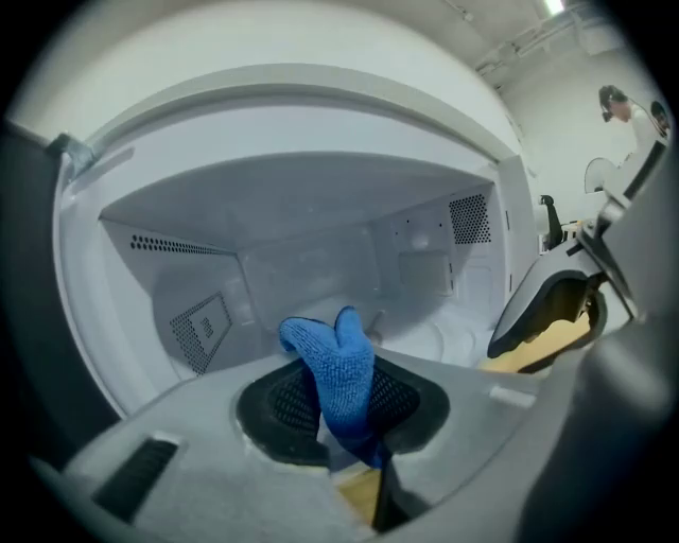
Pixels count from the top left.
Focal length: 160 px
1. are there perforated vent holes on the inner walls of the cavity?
Yes, on both side walls
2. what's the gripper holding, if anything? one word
Cloth
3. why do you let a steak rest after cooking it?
Resting helps the meat keep more of its juices when you cut it.
4. The bunched blue cloth at (x=337, y=365) is less than 9 centimeters from camera, true? (Y/N)
Y
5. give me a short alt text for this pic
Gripper with blue fabric at an open microwave
6. For the log: distance between point (x=238, y=246) and point (x=328, y=362) in cm? Roughly is fine. Digits only.
25
7. Work out how far the cavity floor at (x=435, y=337) is from the bunched blue cloth at (x=337, y=365). Use cm. Roughly is fine. Digits only.
19
8. depth from camera for point (x=419, y=317)
Use cm. Roughly is fine. Digits only.
24
